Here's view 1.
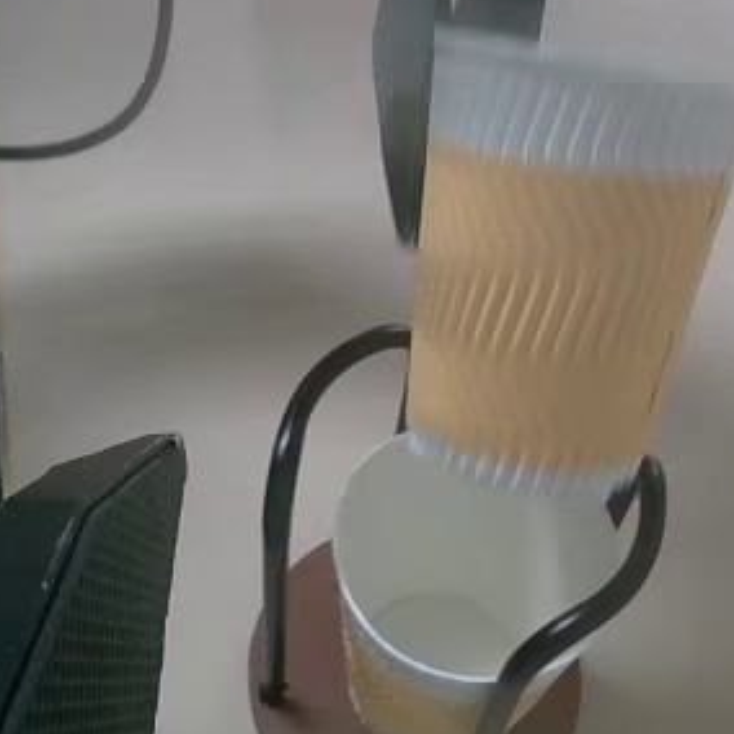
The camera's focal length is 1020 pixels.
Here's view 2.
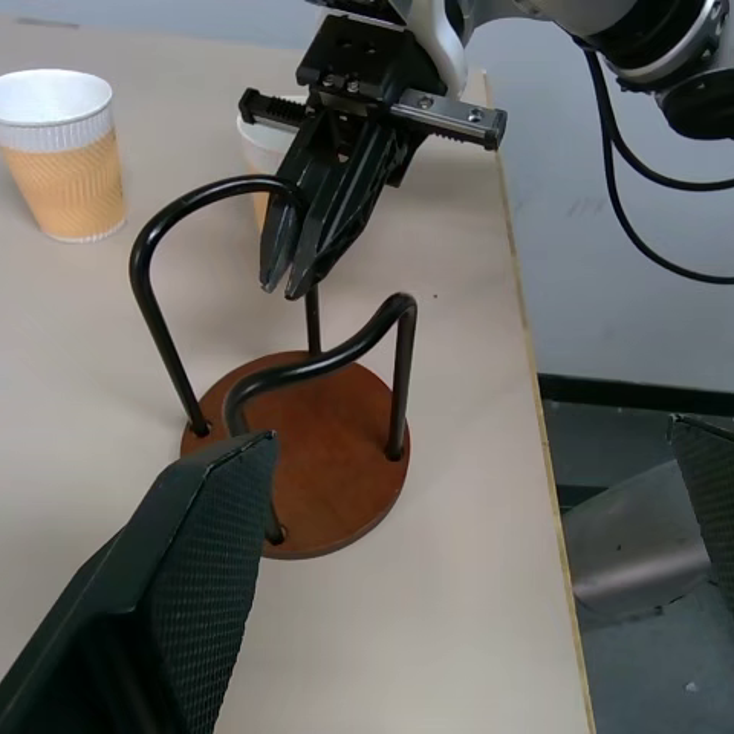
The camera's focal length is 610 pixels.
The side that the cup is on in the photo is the left.
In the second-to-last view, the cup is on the right.
